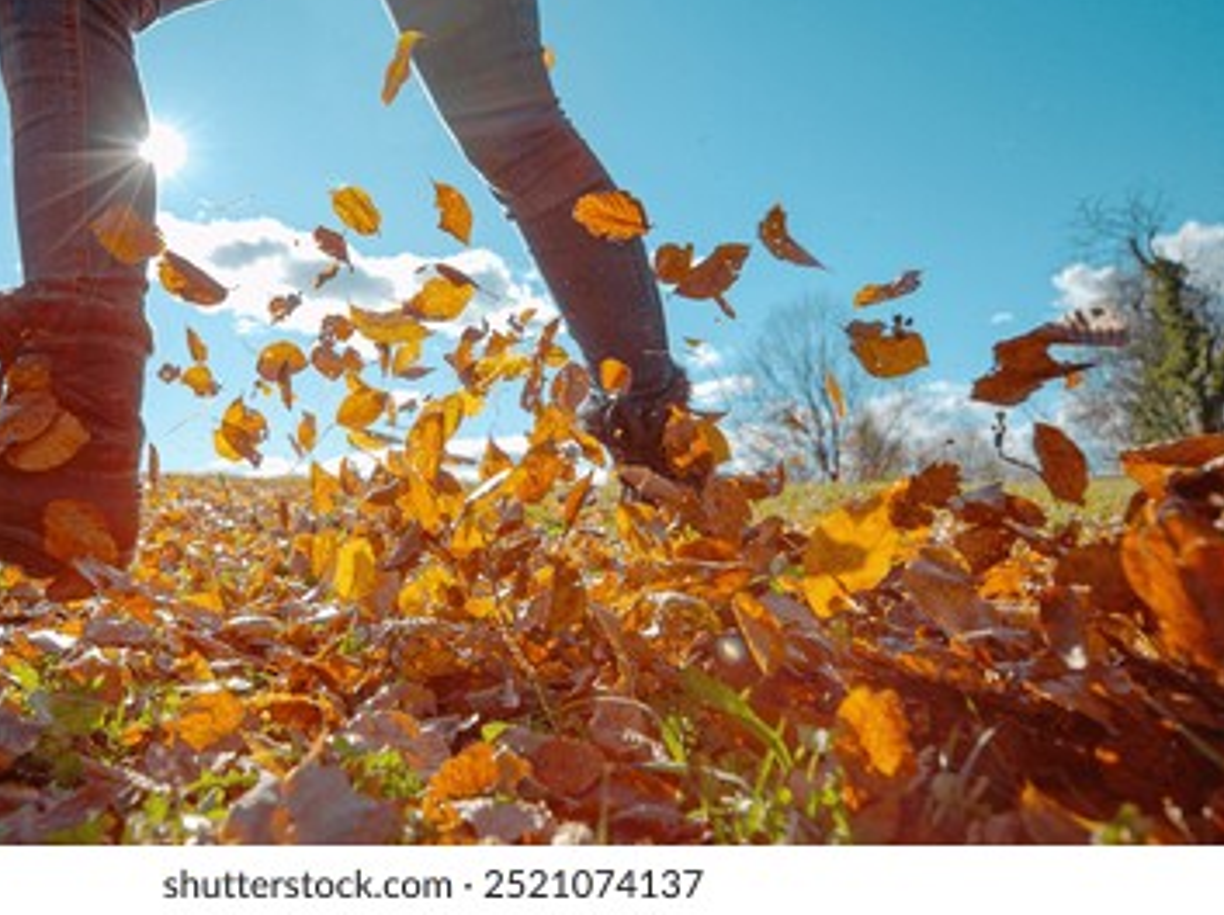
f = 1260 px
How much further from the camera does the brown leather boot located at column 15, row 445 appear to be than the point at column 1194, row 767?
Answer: 0.407 meters
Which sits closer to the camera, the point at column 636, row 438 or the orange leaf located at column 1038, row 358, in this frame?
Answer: the orange leaf located at column 1038, row 358
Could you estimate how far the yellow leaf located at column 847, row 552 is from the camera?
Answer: 0.658 meters
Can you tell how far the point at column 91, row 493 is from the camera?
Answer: 0.966 meters
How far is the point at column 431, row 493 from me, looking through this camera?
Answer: 0.877 meters
